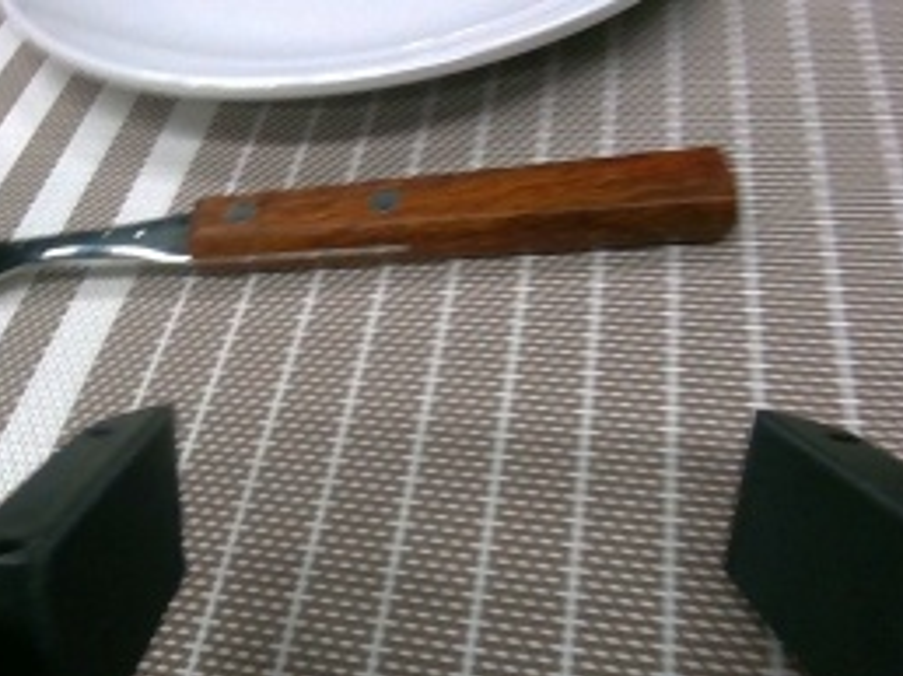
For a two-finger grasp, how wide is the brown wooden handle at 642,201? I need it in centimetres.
roughly 1.5 centimetres
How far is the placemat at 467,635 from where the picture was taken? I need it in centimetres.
About 10.4 centimetres from the camera.
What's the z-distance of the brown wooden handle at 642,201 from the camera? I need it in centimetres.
The brown wooden handle at 642,201 sits about 13.0 centimetres away.
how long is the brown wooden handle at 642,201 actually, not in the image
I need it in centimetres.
Looks like 9.6 centimetres.
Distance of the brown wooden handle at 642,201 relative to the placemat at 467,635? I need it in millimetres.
79 millimetres
